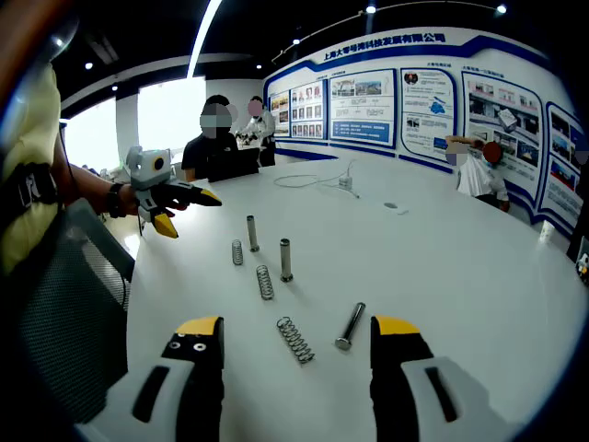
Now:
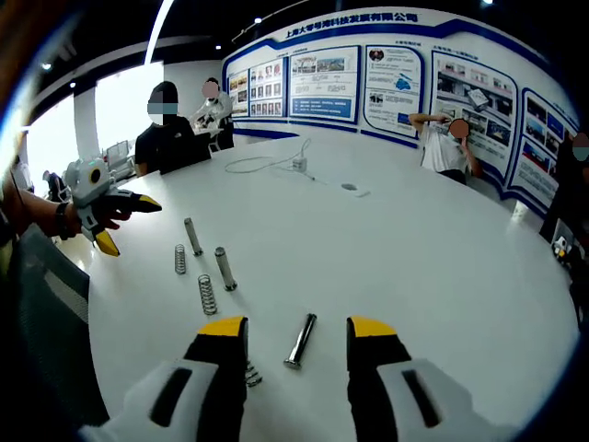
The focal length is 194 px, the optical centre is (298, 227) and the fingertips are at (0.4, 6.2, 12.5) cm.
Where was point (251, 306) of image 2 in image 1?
[306, 295]
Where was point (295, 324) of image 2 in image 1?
[345, 312]
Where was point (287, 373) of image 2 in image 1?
[336, 352]
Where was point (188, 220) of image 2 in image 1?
[250, 217]
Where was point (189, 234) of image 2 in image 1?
[249, 230]
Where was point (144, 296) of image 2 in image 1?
[197, 281]
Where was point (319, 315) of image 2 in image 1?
[366, 305]
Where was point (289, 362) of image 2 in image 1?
[341, 340]
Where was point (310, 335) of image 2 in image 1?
[358, 321]
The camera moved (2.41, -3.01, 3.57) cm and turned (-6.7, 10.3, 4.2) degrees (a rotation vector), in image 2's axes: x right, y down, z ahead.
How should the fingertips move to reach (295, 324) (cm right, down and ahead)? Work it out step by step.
In image 1: (345, 312)
Lens distortion: small
Without the rotation = (345, 312) rotated by (6.7, -10.3, -4.2) degrees = (313, 282)
Disparity in y = 282 - 324 = -42 px
Pixels from centre = 282 - 227 = 55 px
Depth = (focal length * move down - pixels from centre * move ahead) / disparity = (194 * (-3.01) - 55 * 3.57) / (-42) = (-583.94 - 196.35) / (-42) = -780.29 / (-42) = 18.6 cm
Right of the camera: about -0.2 cm
Down from the camera: about 10.3 cm
From the fingertips = (right, down, depth) - fingertips = (-0.2, 10.3, 18.6) - (0.4, 6.2, 12.5) = (-0.6, 4.1, 6.1) cm
Would closing now pinch that exact spot? no
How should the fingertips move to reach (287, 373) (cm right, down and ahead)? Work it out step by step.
In image 1: (336, 352)
Lens distortion: too large to triangulate
Depth: about 13.4 cm
Right of the camera: about -0.9 cm
Down from the camera: about 12.8 cm
From the fingertips = (right, down, depth) - fingertips = (-0.9, 12.8, 13.4) - (0.4, 6.2, 12.5) = (-1.3, 6.6, 0.9) cm
Would closing now pinch that exact spot? no
